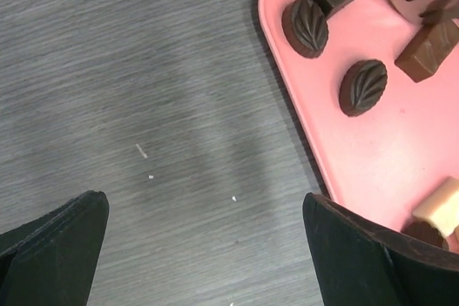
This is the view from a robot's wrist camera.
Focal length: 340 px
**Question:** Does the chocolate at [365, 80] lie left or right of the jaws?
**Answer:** right

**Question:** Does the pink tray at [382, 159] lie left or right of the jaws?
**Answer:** right

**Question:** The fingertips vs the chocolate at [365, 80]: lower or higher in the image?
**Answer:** lower

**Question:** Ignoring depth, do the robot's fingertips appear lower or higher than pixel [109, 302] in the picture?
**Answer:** higher

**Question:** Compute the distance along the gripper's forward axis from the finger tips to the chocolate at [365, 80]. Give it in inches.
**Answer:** 3.3 inches

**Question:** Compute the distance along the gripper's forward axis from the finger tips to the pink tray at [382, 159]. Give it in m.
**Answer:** 0.059 meters

